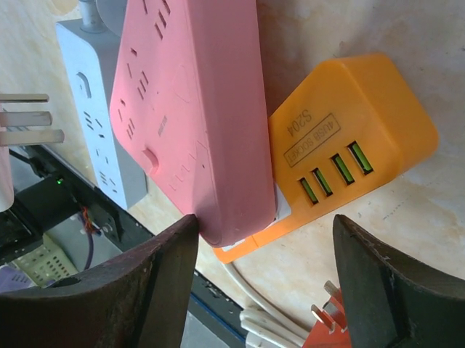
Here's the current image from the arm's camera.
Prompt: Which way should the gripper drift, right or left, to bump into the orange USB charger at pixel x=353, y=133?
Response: Right

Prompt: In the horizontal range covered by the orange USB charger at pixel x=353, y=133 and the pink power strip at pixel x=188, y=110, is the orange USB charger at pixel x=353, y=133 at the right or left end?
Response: Right

